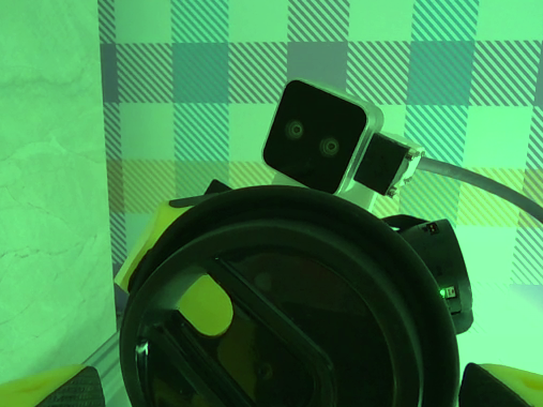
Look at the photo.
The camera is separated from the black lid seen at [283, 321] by 103 mm.
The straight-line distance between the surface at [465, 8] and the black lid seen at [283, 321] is 631 mm.
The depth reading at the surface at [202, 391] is 107 mm.
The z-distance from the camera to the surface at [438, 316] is 96 mm.
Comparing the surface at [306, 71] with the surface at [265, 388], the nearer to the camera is the surface at [265, 388].
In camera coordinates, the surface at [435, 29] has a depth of 600 mm.
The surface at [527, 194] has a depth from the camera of 613 mm.
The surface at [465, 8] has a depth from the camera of 590 mm.
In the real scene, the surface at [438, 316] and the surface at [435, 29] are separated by 604 mm, point to point.
